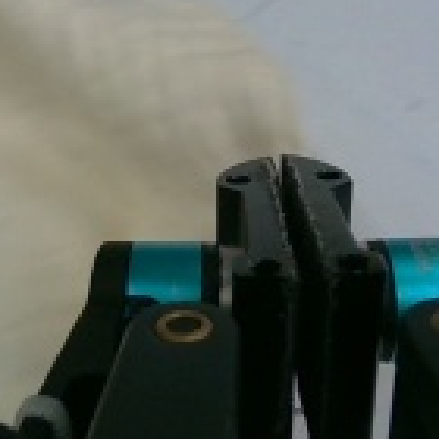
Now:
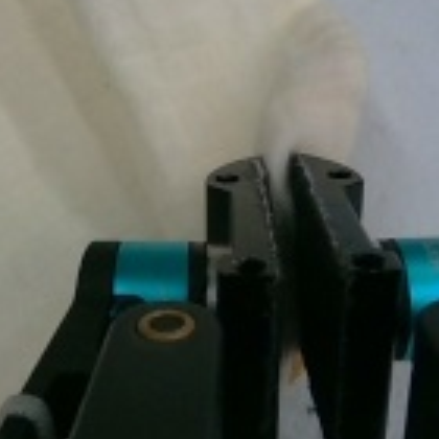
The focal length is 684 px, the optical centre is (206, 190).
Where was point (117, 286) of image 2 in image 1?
on the gripper
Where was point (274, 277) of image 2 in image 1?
on the gripper
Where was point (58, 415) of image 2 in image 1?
on the gripper
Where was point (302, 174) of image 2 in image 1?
on the gripper
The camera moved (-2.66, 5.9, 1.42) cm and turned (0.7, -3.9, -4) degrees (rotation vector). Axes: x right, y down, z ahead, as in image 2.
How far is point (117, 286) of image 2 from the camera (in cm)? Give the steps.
Match in image 1: it moves with the camera, so can't triangulate
Estimated depth ≈ 8.2 cm
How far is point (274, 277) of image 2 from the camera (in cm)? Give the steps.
Match in image 1: it moves with the camera, so can't triangulate
Estimated depth ≈ 7.7 cm
